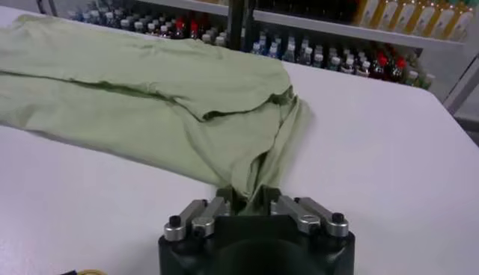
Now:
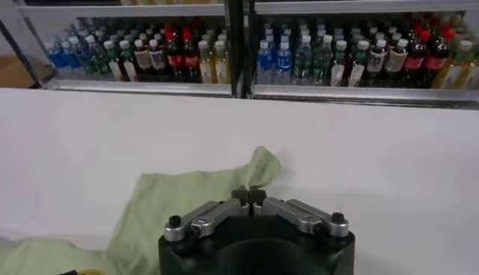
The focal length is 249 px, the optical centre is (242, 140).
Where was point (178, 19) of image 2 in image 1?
[188, 13]
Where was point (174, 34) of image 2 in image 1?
[183, 25]
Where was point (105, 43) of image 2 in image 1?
[121, 21]
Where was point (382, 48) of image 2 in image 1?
[350, 65]
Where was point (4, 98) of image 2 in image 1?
[64, 21]
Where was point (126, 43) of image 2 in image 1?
[140, 25]
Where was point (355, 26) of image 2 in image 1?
[333, 46]
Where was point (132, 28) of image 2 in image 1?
[147, 13]
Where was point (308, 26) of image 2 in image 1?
[295, 39]
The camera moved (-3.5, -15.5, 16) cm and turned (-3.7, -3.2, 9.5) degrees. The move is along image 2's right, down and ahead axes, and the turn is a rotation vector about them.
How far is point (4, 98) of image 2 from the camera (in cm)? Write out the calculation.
Match in image 1: (64, 21)
Lens distortion: small
With the camera's turn undone = (64, 21) rotated by (3.7, 3.2, -9.5) degrees = (61, 36)
Shift in y = 36 - 98 = -62 px
Pixels from centre = 36 - 140 = -104 px
Depth = (focal length * move down - pixels from centre * move ahead) / shift = (249 * (-15.5) - (-104) * 16) / (-62) = (-3859.5 - (-1664)) / (-62) = -2195.5 / (-62) = 35.4 cm
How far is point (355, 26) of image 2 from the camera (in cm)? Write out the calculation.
Match in image 1: (333, 46)
Lens distortion: small
With the camera's turn undone = (333, 46) rotated by (3.7, 3.2, -9.5) degrees = (333, 9)
Shift in x = 333 - 355 = -22 px
Pixels from centre = 333 - 242 = 91 px
Depth = (focal length * move right - pixels from centre * move ahead) / shift = (249 * (-3.5) - 91 * 16) / (-22) = (-871.5 - 1456) / (-22) = -2327.5 / (-22) = 105.8 cm
